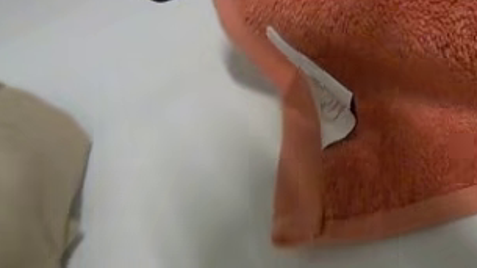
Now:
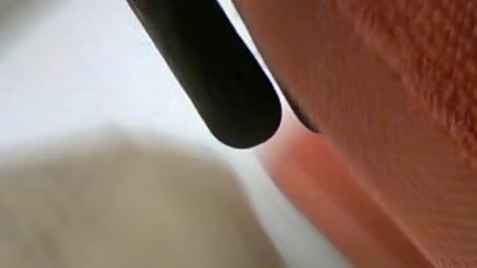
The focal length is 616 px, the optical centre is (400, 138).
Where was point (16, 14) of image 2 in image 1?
out of view
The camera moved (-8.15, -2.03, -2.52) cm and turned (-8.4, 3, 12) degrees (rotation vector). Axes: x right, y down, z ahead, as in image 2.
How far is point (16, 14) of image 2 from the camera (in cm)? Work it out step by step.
Same point in image 1: out of view, so can't triangulate
Estimated depth ~ 54.3 cm
